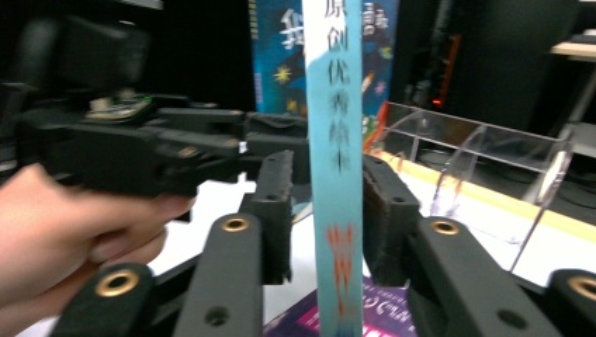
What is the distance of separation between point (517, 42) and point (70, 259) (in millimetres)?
1789

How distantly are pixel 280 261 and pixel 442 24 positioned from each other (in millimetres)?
1941

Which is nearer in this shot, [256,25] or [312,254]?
[256,25]

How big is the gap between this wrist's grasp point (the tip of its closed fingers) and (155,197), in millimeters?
82

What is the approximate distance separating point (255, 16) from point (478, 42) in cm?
172.8

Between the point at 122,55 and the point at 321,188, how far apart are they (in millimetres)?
125

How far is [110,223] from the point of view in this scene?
14.3 centimetres

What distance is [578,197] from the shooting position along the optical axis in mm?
1579

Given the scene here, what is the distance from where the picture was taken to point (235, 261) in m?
0.060

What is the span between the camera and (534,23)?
1.316 m

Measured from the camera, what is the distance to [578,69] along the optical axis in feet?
4.471

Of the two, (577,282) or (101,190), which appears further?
(101,190)

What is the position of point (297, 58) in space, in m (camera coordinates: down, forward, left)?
(-0.102, 0.283, 0.000)

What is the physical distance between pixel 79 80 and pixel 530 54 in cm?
172.3

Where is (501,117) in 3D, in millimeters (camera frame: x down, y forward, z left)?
(-253, 1501, -1007)

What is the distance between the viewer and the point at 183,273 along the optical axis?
69 mm

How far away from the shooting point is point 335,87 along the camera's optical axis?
0.067 meters

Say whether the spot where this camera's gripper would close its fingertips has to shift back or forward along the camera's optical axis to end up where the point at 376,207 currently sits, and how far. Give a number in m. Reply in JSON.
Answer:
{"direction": "back", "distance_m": 0.030}

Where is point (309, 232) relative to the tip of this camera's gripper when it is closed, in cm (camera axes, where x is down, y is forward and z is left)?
(7.5, 27.6, -0.7)

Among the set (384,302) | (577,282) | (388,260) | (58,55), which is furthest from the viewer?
(384,302)

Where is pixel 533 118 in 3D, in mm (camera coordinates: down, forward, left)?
(-232, 1415, -1101)

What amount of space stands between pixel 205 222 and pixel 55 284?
24.7cm

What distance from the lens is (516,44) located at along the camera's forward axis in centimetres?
139.8

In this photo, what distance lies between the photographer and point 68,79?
133 mm

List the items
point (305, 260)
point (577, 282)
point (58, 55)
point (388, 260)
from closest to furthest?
point (577, 282)
point (388, 260)
point (58, 55)
point (305, 260)

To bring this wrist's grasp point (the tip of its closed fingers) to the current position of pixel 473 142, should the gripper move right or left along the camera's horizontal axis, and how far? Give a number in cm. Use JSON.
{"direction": "right", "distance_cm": 18.9}

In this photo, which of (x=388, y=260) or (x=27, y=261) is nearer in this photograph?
(x=388, y=260)
